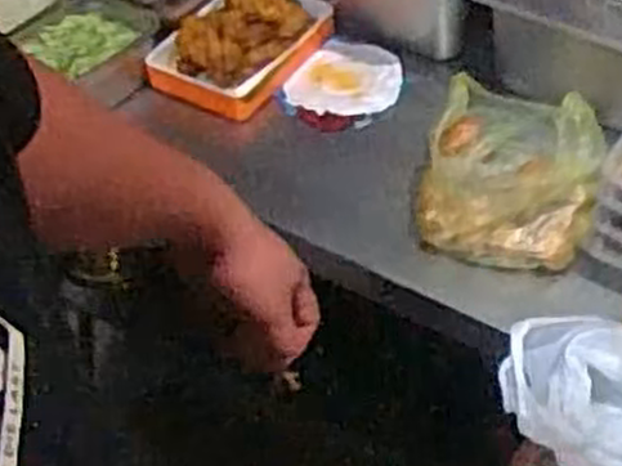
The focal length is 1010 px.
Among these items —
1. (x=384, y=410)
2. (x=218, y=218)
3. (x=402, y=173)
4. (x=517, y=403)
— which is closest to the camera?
(x=218, y=218)

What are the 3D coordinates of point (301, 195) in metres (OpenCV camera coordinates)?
(-0.010, -0.043, 1.139)

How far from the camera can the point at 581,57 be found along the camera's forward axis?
3.954 feet

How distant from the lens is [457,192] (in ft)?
3.358

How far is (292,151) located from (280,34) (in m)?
0.146

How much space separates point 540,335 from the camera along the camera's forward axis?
87.9 centimetres

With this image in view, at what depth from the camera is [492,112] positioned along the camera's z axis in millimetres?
1128

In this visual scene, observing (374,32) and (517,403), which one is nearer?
(517,403)

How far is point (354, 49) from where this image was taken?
1.274 meters

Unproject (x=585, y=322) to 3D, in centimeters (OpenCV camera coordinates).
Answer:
(24.3, 7.9, 87.5)

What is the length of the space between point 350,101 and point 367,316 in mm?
302

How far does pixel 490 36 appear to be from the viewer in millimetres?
1198

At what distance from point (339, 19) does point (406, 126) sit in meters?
0.192

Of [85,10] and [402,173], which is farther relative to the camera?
[85,10]

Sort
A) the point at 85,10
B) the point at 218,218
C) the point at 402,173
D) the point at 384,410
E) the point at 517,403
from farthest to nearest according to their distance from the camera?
1. the point at 85,10
2. the point at 402,173
3. the point at 384,410
4. the point at 517,403
5. the point at 218,218

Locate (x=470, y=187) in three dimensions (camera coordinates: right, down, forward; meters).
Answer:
(0.163, -0.047, 1.018)

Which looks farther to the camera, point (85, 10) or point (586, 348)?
point (85, 10)

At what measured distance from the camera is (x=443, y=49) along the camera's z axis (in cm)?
124.5

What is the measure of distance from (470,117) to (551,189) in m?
0.156

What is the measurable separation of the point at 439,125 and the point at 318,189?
0.555 feet

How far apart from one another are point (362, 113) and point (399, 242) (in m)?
0.209

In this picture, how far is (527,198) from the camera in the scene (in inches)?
40.26

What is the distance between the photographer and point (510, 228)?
1.025 meters
